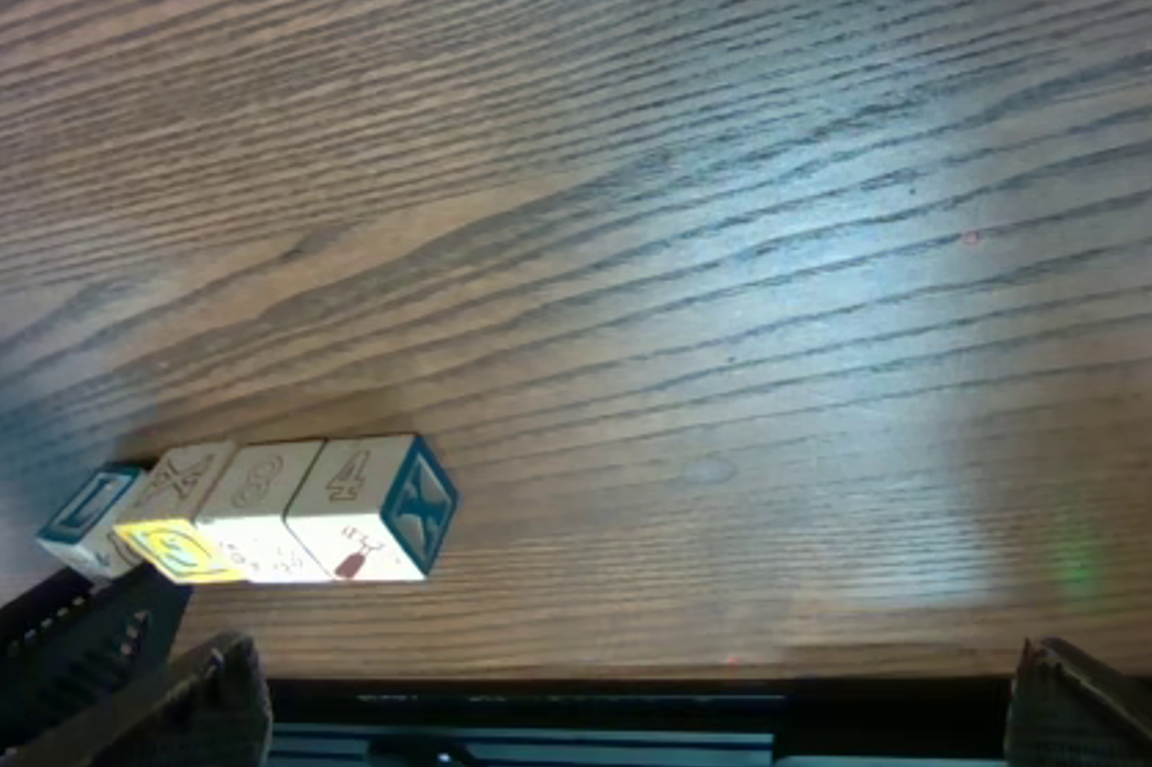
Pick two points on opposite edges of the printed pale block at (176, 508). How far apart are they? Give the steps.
True span: about 4.0 cm
Edge pixels: (174, 450), (180, 582)
Span in the image = sqrt((180 - 174)^2 + (582 - 450)^2) = 132 px
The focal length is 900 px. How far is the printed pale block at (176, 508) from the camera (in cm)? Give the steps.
Distance = focal length * true span / span in the image = 900 * 4.0 / 132 = 27.3 cm
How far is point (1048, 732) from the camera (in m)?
0.086
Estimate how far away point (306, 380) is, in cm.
24.5
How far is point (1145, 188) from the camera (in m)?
0.161
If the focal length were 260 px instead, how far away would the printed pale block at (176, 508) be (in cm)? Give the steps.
Distance = focal length * true span / span in the image = 260 * 4.0 / 132 = 7.9 cm
